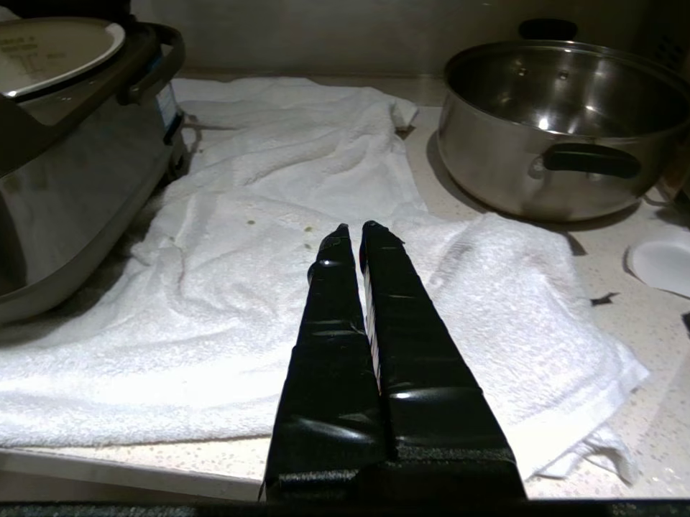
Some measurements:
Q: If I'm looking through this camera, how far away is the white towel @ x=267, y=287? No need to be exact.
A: Around 41 cm.
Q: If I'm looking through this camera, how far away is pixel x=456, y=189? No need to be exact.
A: Around 54 cm.
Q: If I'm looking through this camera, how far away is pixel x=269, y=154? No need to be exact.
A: Around 55 cm.
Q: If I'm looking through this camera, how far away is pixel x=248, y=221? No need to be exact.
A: Around 48 cm.
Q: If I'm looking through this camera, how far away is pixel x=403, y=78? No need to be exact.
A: Around 71 cm.
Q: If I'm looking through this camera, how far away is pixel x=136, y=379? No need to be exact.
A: Around 35 cm.
